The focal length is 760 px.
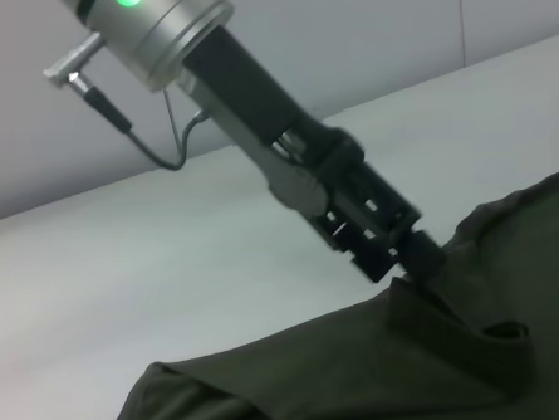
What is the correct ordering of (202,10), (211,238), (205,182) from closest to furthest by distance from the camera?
(202,10)
(211,238)
(205,182)

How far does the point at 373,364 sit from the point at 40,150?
1.605 feet

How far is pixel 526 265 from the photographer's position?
0.477 m

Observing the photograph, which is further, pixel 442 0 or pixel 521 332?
pixel 442 0

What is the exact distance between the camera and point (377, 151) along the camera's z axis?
2.384 feet

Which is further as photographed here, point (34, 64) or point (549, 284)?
point (34, 64)

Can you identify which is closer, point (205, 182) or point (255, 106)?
point (255, 106)

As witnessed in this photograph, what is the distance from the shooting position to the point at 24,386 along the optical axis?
46.6cm

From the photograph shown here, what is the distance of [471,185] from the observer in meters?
0.616

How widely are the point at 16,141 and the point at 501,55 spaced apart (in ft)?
1.938

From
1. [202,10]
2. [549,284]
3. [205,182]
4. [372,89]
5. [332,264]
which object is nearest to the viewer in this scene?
[202,10]

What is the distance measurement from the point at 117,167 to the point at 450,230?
399 mm

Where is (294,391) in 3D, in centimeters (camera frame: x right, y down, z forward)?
(0.8, 9.4, 39.4)

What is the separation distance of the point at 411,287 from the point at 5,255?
0.388 meters

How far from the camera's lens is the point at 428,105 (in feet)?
2.724

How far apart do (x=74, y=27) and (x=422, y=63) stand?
41.9cm

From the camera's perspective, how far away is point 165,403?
0.405 meters

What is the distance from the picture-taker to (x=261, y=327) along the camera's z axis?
47.7 cm

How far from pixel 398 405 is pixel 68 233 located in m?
0.401

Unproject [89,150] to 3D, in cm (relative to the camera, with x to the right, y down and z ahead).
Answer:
(-19.7, -6.2, 79.2)

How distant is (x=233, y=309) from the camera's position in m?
0.503

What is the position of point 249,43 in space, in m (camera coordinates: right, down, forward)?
(-0.033, -0.181, 0.827)

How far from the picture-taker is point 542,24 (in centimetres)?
99.5
